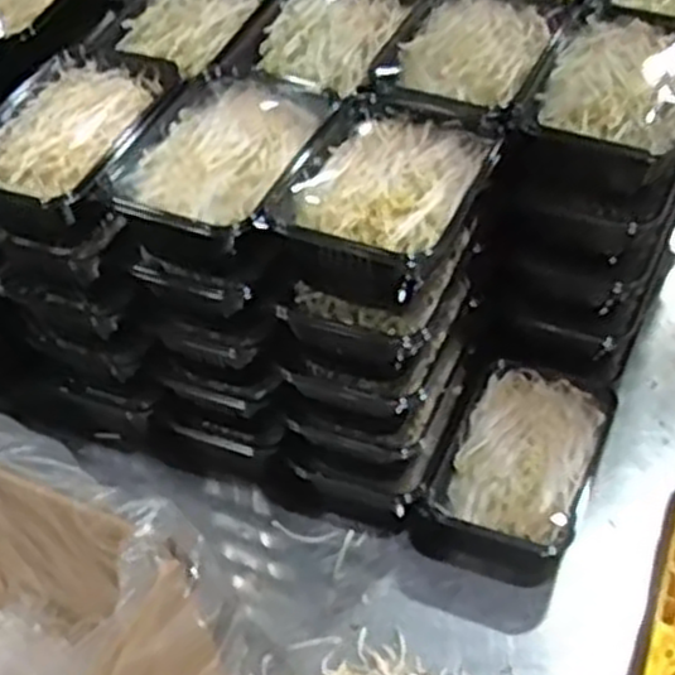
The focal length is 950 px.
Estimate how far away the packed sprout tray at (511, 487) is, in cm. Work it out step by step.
Endpoints: (547, 370), (475, 572)
Physical size ≈ 18.5 cm
Size in the image = √((547 - 475)² + (572 - 370)²) = 214 px
Distance from the camera = focal length × physical size / size in the image = 950 × 18.5 / 214 = 82.1 cm
